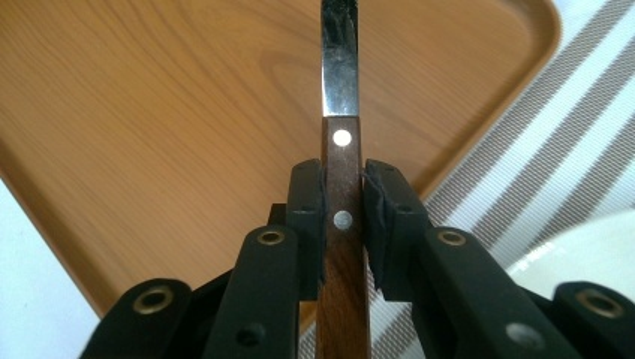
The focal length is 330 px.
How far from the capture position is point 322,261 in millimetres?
86

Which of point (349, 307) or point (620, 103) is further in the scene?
point (620, 103)

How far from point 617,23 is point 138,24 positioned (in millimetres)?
273

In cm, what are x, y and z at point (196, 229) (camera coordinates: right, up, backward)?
(-5.8, -2.4, -15.7)

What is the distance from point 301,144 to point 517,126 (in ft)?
0.357

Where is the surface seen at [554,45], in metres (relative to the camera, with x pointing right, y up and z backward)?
(0.118, 0.066, -0.160)

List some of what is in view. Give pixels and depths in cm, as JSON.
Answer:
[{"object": "tray", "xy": [150, 112], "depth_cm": 17.8}, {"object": "knife", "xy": [340, 141], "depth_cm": 9.9}]

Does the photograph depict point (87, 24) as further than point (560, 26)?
Yes

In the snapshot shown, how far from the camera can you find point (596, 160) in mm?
154

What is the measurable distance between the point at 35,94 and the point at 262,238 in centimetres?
20.1

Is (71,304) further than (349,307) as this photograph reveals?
Yes

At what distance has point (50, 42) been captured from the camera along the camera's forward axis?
0.199m

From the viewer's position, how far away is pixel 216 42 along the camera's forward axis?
18.9 centimetres

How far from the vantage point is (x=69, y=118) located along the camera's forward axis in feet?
0.595

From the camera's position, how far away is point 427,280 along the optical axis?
0.226ft

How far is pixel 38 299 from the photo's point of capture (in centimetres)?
15.3

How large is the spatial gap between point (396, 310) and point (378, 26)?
0.150 m

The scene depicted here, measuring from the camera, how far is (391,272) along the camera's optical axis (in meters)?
0.079
